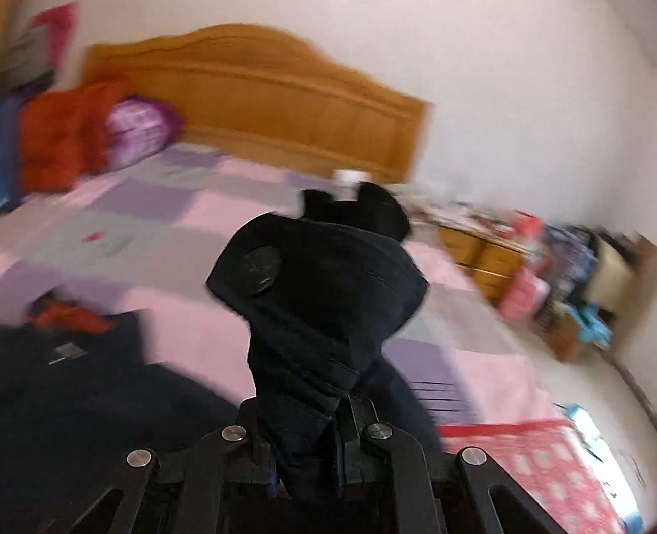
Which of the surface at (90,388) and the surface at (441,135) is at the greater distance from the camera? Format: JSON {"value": "surface at (441,135)"}
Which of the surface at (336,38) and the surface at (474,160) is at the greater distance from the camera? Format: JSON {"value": "surface at (474,160)"}
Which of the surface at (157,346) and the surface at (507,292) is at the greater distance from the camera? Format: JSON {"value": "surface at (507,292)"}
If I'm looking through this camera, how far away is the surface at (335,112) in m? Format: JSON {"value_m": 1.52}
